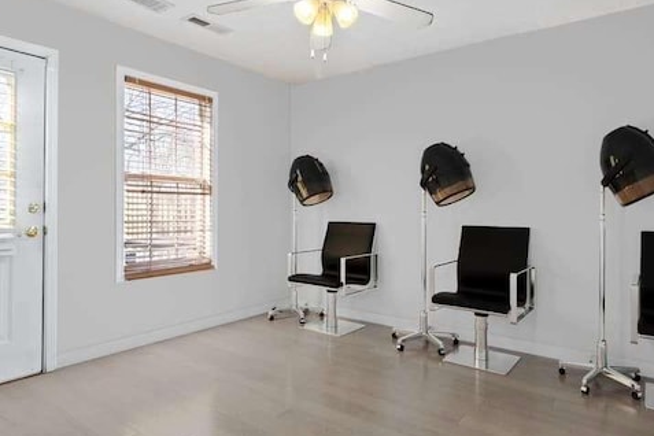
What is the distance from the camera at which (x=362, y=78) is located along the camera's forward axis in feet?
14.7

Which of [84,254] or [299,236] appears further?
[299,236]

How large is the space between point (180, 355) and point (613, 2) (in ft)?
13.3

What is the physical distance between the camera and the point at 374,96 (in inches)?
172

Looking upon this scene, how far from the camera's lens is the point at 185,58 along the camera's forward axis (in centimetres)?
403

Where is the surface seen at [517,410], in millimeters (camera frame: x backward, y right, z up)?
(-2482, 1106, -1115)

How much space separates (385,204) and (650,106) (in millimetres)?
2242

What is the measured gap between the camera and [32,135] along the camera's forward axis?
3.15 m

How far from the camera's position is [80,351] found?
335 centimetres

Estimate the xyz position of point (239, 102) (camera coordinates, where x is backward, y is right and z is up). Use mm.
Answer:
(-4519, -878, 1171)

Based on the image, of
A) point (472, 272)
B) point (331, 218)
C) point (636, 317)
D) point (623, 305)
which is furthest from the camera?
point (331, 218)

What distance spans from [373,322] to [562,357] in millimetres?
1735

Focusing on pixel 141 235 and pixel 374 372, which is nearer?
pixel 374 372

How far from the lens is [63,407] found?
2.61 meters

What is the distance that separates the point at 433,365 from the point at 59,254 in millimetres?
2825

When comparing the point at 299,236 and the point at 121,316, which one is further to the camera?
the point at 299,236

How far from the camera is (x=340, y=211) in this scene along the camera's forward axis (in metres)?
4.68

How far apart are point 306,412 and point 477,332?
1.45 meters

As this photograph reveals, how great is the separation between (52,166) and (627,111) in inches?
160

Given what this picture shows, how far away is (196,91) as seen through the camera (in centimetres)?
414

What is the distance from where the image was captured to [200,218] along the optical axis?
4261 mm

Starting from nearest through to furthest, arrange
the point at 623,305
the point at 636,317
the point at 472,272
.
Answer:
the point at 636,317
the point at 623,305
the point at 472,272

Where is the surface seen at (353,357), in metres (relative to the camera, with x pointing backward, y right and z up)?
(-3.41, 0.21, -1.08)
